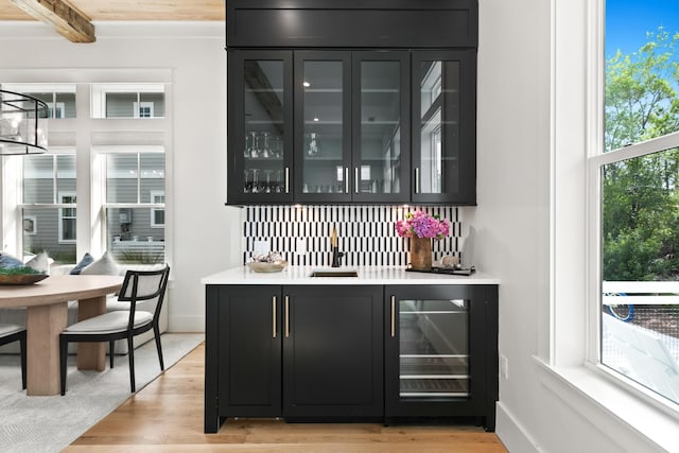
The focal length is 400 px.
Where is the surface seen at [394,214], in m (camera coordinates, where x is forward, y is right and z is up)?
(2.97, 0.41, 0.09)

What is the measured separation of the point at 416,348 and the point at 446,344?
0.18 m

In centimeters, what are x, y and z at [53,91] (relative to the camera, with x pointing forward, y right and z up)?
(452, -324, 153)

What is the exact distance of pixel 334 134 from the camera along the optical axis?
2611 mm

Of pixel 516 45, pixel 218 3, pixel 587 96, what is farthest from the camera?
pixel 218 3

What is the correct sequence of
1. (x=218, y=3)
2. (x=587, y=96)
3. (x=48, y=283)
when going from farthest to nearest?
(x=218, y=3), (x=48, y=283), (x=587, y=96)

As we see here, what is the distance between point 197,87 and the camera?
14.2 ft

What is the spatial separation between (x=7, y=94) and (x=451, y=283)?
16.5 feet

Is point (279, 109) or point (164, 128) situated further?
point (164, 128)

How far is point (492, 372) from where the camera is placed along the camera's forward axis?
2254 millimetres

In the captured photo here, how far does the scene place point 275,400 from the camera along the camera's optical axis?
2238 millimetres

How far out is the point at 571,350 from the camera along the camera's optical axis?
1657 millimetres

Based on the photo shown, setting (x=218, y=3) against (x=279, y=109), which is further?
(x=218, y=3)

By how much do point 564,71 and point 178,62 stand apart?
3939 mm

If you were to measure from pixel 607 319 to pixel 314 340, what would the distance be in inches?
55.1

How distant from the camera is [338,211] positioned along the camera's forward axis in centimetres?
297

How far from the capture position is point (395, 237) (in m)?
2.98

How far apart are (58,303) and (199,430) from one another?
4.64 ft

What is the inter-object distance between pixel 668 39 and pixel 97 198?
499cm

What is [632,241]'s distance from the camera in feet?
4.53

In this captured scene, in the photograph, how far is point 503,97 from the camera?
2.18 meters

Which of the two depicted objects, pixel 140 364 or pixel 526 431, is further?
pixel 140 364

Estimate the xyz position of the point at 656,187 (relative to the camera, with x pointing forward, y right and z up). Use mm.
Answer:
(1277, 1013, 126)
